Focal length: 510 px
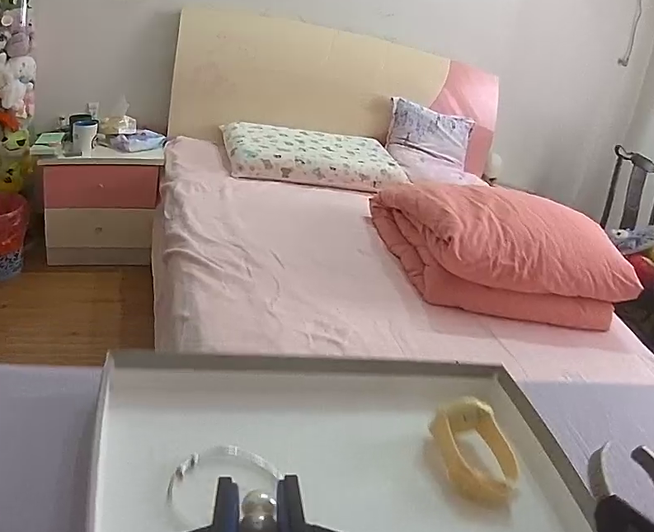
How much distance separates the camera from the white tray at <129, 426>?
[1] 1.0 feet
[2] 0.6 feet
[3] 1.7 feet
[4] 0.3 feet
1
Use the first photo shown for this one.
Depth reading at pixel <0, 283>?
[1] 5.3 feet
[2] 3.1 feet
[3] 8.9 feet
1
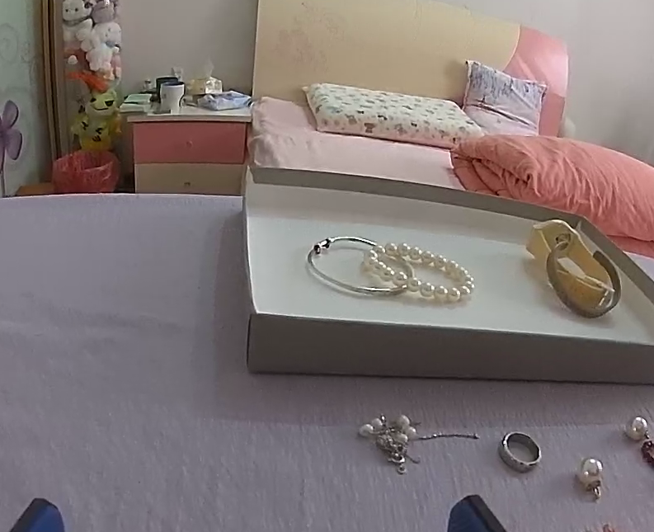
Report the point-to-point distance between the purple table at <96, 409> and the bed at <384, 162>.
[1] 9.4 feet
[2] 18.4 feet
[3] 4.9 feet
3
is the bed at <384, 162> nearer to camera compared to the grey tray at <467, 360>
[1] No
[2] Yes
1
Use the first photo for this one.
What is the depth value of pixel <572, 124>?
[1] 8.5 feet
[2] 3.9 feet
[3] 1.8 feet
1
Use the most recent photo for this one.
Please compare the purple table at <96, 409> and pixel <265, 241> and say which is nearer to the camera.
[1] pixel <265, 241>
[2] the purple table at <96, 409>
2
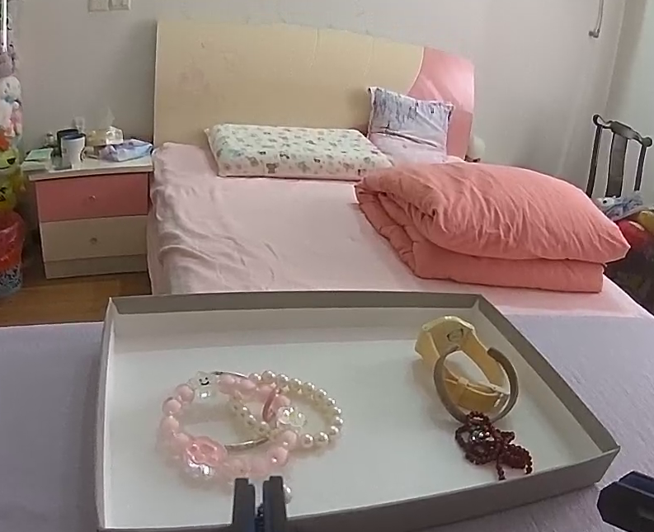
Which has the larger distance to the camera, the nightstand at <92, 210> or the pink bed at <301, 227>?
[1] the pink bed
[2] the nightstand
2
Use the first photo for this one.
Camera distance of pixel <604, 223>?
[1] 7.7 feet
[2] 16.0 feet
1
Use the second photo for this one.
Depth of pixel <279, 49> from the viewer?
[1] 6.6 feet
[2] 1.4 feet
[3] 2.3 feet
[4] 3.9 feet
1
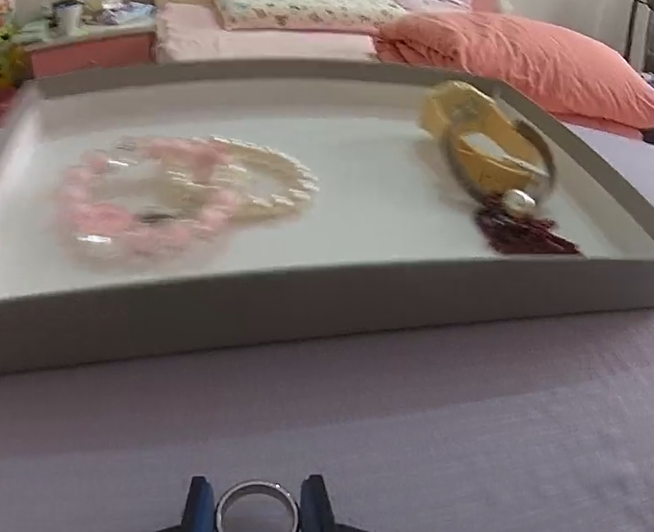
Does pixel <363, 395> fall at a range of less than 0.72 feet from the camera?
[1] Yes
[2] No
1
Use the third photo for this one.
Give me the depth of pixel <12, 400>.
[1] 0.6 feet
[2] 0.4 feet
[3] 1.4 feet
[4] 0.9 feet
4
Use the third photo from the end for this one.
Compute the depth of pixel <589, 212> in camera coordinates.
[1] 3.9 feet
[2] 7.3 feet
1
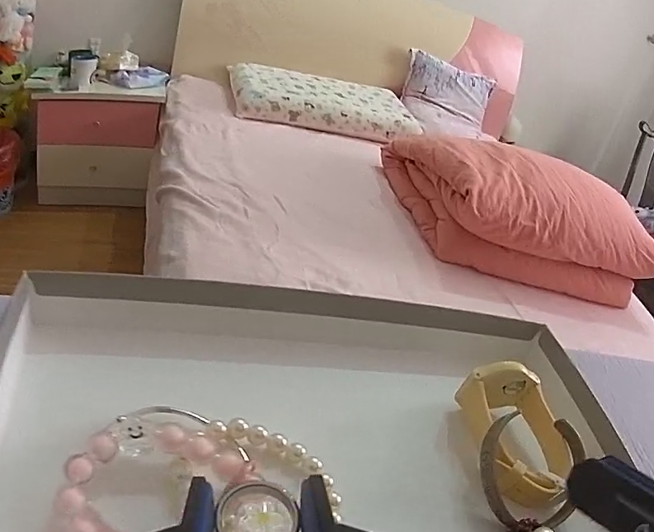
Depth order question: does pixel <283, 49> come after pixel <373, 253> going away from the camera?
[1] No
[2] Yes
2
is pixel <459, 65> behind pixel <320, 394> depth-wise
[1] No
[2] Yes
2
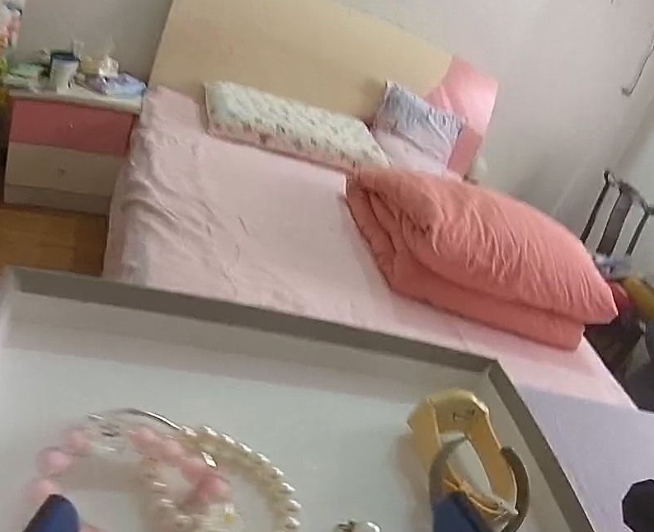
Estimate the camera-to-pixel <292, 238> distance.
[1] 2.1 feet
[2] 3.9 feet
2
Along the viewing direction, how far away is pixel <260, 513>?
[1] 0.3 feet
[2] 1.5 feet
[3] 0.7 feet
3
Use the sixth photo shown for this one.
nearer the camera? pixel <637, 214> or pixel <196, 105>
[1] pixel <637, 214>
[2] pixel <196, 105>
2
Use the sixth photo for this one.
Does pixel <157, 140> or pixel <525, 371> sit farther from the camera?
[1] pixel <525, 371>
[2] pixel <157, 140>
2
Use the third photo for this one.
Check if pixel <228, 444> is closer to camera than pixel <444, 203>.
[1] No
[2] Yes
2
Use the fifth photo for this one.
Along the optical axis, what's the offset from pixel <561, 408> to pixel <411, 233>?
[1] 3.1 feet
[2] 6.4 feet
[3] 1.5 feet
1
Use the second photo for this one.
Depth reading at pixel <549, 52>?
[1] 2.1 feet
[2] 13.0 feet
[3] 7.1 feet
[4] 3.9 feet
3
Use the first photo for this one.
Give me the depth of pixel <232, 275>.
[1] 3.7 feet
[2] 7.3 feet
1
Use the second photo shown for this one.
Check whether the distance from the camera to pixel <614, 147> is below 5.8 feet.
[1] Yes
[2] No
2
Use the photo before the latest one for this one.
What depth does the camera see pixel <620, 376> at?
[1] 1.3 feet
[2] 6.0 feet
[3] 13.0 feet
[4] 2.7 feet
1
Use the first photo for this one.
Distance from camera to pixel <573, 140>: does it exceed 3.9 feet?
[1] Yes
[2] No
1
